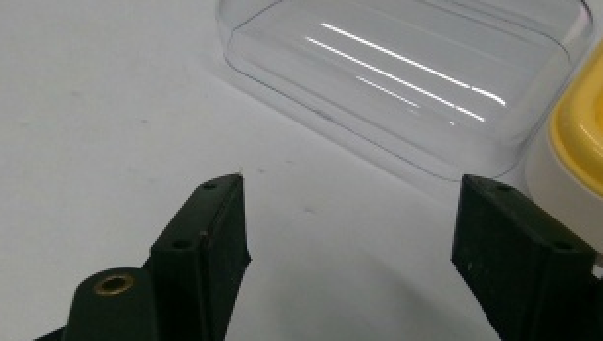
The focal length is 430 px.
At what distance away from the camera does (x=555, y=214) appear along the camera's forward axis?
11.4 cm

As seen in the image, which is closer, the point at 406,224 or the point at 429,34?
the point at 406,224

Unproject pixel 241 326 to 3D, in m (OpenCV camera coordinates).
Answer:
(-0.016, 0.043, 0.115)

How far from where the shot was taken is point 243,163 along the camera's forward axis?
0.150 meters

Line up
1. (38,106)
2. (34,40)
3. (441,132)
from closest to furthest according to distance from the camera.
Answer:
(441,132) < (38,106) < (34,40)

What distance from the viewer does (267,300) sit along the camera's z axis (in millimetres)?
119

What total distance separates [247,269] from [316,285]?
0.069ft

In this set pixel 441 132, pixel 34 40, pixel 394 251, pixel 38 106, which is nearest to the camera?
pixel 394 251

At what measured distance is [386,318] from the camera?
0.373 ft

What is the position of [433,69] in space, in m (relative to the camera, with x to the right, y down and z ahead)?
(0.054, -0.041, 0.173)

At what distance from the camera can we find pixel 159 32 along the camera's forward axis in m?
0.200

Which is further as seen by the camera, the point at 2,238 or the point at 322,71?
the point at 322,71

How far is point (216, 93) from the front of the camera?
17.3cm

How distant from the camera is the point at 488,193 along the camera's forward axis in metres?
0.089

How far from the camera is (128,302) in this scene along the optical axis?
6.2cm

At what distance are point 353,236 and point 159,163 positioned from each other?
0.073 metres

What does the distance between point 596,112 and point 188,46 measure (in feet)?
0.513

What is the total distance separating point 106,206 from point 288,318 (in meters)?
0.072

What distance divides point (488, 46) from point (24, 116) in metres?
0.191

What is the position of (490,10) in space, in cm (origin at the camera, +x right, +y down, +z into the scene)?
(8.7, -7.3, 19.5)

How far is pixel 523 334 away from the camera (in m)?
0.074

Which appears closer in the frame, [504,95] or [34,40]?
[504,95]

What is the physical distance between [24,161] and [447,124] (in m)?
0.155
